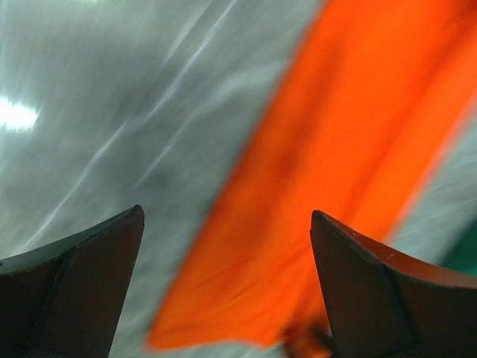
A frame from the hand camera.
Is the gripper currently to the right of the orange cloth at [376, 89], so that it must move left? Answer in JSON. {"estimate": false}
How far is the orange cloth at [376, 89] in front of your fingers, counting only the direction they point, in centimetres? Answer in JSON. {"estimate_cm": 10.7}
